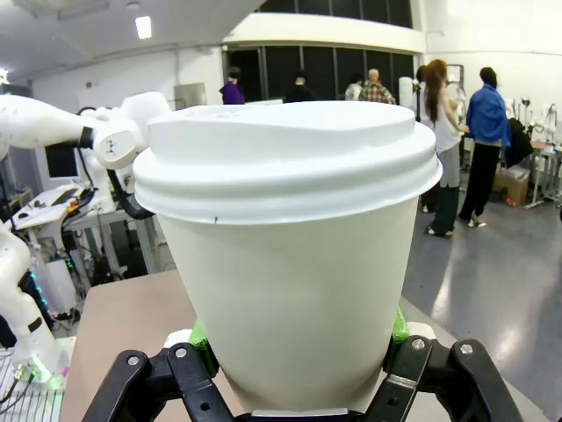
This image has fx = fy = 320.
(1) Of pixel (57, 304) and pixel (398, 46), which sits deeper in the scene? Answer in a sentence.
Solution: My answer is pixel (398, 46).
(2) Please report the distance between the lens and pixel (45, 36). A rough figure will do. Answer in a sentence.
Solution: Its depth is about 2.6 m.
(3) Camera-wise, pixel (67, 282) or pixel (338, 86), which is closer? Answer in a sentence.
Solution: It looks like pixel (67, 282) is nearer.
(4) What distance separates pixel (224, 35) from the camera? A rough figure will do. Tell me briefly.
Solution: Estimated at 5.0 m.
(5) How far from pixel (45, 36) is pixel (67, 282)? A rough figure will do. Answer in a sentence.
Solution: It comes to 3.0 m.
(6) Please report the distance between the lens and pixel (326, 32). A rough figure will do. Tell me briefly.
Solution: About 5.7 m.
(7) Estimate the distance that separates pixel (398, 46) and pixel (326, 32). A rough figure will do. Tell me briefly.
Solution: Best guess: 1.8 m.
